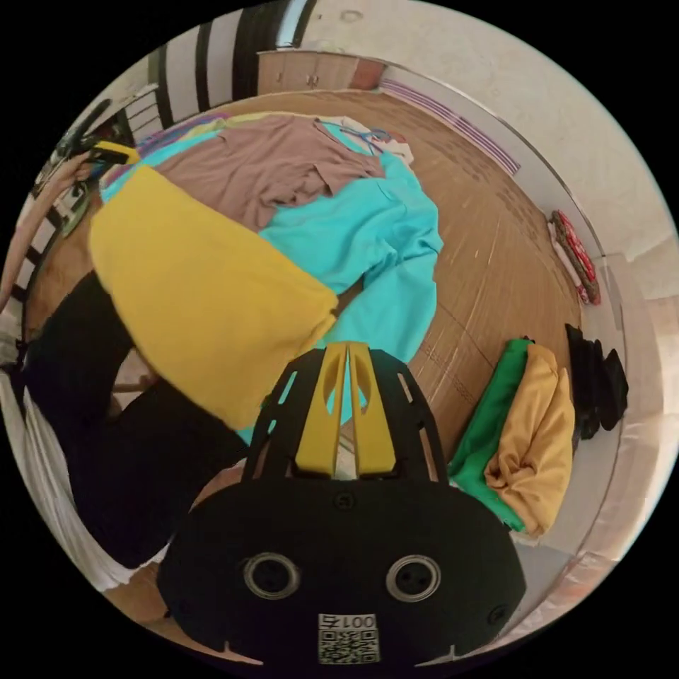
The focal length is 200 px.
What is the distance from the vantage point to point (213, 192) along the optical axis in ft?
0.802

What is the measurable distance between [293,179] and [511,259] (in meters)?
0.678

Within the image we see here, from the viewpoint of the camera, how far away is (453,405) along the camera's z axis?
312 millimetres

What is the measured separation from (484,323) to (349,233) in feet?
1.107

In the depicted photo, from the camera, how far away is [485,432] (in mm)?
265

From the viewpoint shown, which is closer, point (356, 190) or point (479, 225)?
point (356, 190)

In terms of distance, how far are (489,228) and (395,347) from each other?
60.8cm

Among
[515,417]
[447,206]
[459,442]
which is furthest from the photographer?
[447,206]

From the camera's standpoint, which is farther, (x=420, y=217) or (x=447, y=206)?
(x=447, y=206)

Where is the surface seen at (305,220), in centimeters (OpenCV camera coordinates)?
(-5.3, -18.5, 25.5)

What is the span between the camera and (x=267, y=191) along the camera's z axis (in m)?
0.239

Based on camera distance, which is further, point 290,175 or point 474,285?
point 474,285

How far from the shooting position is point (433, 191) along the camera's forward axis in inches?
17.40

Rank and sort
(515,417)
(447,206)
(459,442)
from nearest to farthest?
(515,417), (459,442), (447,206)

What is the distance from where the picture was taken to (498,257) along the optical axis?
451 millimetres

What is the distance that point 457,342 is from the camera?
33.9 cm

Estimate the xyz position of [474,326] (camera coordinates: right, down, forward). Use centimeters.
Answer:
(27.4, -4.3, 36.0)

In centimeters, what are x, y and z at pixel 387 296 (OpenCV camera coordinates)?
(6.3, -7.1, 26.8)

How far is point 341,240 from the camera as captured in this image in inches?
10.73

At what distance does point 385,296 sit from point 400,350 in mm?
80

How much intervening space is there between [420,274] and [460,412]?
0.822 ft

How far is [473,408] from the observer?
0.323 m

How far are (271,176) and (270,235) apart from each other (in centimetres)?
13.6
